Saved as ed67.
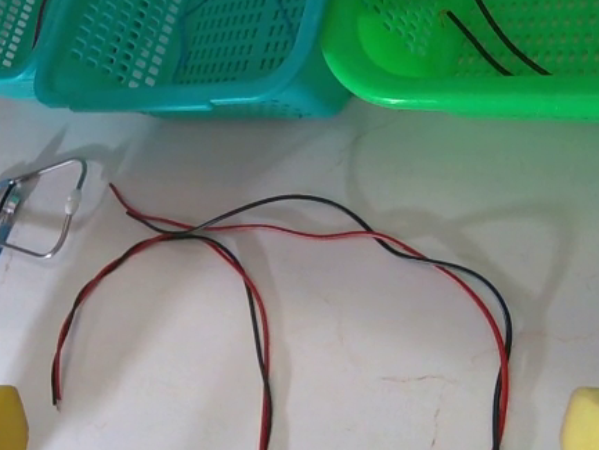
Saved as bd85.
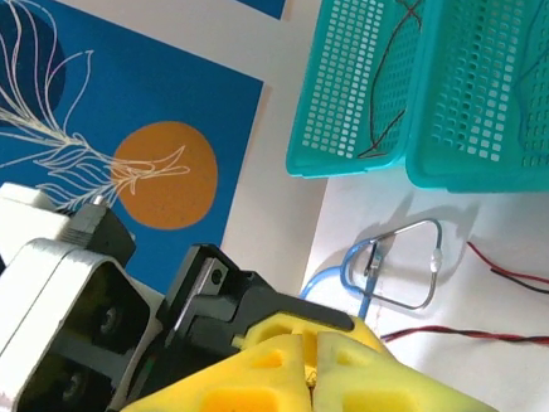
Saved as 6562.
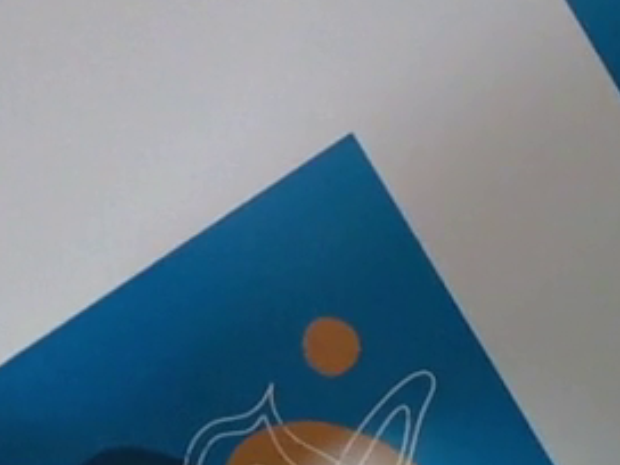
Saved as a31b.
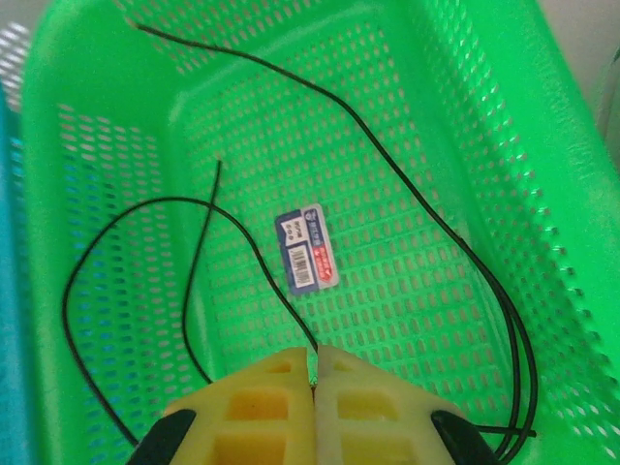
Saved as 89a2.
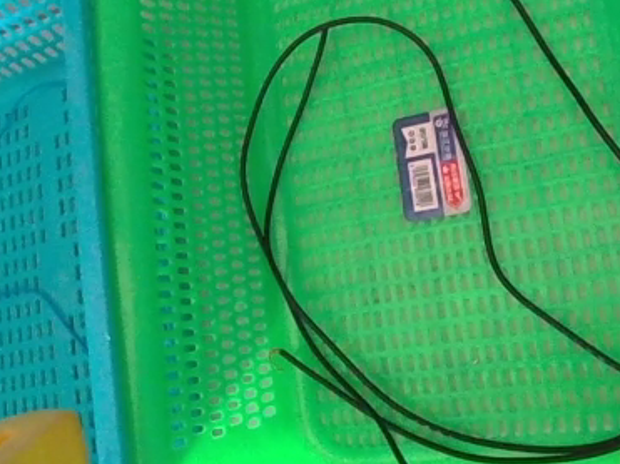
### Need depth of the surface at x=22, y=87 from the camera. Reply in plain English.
The image puts the surface at x=22, y=87 at a depth of 45.8 cm.

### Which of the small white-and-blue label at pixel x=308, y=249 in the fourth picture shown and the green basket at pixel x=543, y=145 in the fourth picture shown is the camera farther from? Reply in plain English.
Of the two, the small white-and-blue label at pixel x=308, y=249 in the fourth picture shown and the green basket at pixel x=543, y=145 in the fourth picture shown, the farther is the small white-and-blue label.

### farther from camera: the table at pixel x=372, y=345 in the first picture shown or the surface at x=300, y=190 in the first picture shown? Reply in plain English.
Of the pair the table at pixel x=372, y=345 in the first picture shown and the surface at x=300, y=190 in the first picture shown, the one farther out is the surface at x=300, y=190 in the first picture shown.

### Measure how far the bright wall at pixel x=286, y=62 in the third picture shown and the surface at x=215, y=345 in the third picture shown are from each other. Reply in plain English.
Between the bright wall at pixel x=286, y=62 in the third picture shown and the surface at x=215, y=345 in the third picture shown, the distance is 17.2 cm.

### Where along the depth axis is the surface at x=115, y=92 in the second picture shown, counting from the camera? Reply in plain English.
The camera's distance to the surface at x=115, y=92 in the second picture shown comes out to 71.1 cm.

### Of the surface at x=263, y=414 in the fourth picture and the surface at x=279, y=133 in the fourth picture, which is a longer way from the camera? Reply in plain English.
As for the surface at x=263, y=414 in the fourth picture and the surface at x=279, y=133 in the fourth picture, the farther away is the surface at x=279, y=133 in the fourth picture.

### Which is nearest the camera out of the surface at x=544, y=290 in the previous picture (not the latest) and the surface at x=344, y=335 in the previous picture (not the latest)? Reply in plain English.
The surface at x=544, y=290 in the previous picture (not the latest) and the surface at x=344, y=335 in the previous picture (not the latest) differ in depth, and the closer of them is the surface at x=544, y=290 in the previous picture (not the latest).

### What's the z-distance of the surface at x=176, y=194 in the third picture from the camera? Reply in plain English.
The surface at x=176, y=194 in the third picture sits 52.9 cm from the camera.

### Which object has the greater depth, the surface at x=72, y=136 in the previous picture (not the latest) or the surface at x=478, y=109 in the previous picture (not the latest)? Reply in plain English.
Between the surface at x=72, y=136 in the previous picture (not the latest) and the surface at x=478, y=109 in the previous picture (not the latest), the object deeper in the scene is the surface at x=72, y=136 in the previous picture (not the latest).

